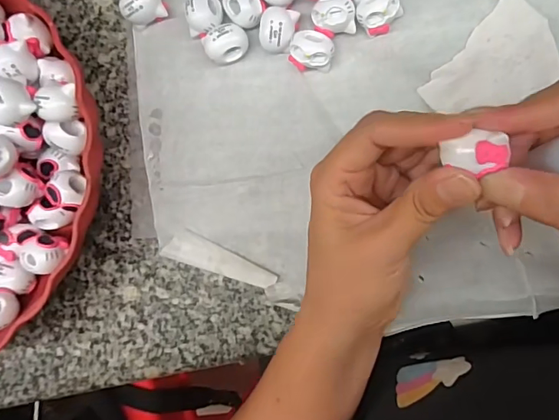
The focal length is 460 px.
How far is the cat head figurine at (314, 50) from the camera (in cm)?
26.4
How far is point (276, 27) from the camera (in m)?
0.257
